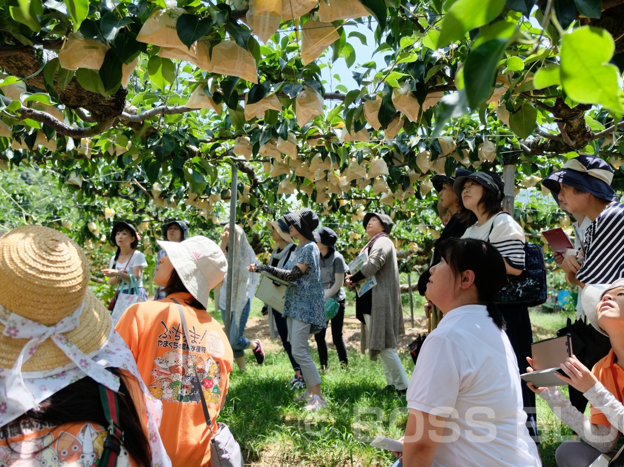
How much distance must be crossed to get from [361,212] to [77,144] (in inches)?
150

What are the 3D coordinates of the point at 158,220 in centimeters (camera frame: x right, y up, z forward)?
(-256, 21, 850)

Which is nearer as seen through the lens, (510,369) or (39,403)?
(39,403)

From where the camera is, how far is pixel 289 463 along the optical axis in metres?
2.73

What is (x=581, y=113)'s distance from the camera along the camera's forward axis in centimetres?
238

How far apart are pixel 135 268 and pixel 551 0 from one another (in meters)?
4.28

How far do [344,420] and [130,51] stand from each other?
263cm

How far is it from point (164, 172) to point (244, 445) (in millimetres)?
1830

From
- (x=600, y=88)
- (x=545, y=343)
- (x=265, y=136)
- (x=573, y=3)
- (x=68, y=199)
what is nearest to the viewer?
(x=600, y=88)

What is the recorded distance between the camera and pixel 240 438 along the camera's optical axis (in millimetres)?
3033

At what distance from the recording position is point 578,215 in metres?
2.56

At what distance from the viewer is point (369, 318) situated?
14.0ft

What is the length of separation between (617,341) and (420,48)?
138cm

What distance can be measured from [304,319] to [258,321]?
28.0 ft

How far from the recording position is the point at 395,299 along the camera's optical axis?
4166 mm

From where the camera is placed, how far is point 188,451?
1590 millimetres

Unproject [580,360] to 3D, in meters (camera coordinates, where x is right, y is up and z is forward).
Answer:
(1.18, -0.56, 2.19)

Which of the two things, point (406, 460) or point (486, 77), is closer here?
point (486, 77)

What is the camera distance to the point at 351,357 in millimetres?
5970

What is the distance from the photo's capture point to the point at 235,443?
1.66 m

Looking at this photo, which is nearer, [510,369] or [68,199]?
[510,369]

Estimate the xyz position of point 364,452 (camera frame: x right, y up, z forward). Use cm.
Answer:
(29, -123, 281)

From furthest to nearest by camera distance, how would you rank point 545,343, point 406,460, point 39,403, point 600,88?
point 545,343
point 406,460
point 39,403
point 600,88
